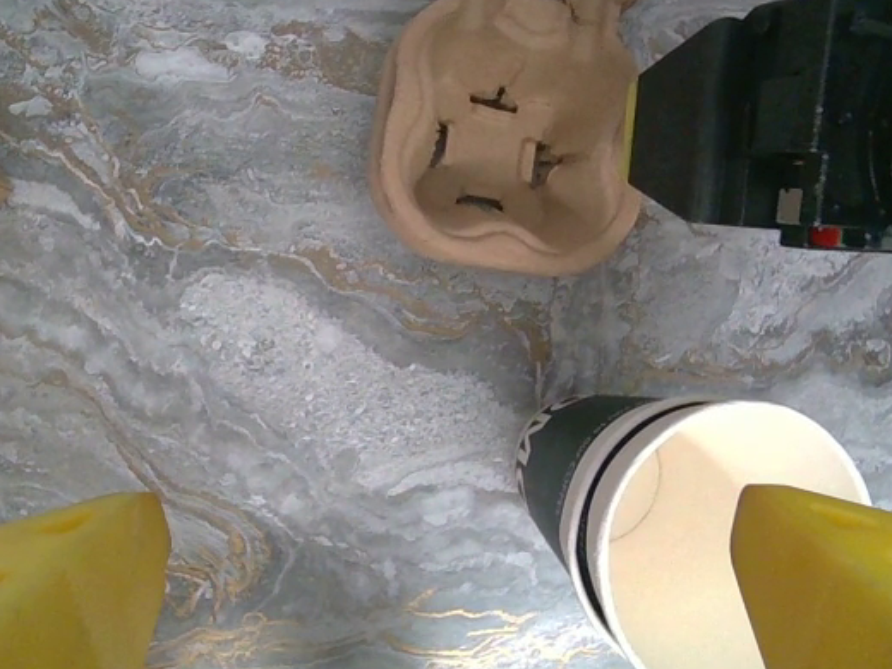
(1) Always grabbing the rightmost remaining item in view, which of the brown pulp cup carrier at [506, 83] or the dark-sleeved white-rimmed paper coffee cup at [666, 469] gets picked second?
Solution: the brown pulp cup carrier
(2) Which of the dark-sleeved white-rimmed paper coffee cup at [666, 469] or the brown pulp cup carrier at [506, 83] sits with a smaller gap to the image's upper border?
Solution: the brown pulp cup carrier
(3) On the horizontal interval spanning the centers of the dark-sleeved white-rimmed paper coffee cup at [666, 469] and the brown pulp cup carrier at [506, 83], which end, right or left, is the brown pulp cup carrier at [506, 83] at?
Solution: left
